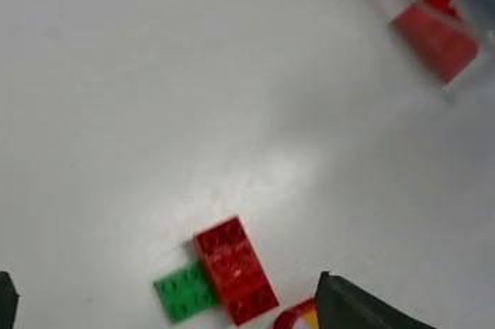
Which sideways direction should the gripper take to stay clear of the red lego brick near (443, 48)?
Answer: left
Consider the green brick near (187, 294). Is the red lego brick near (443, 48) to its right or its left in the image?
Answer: right
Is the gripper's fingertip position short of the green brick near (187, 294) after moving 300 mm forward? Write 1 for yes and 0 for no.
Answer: 0
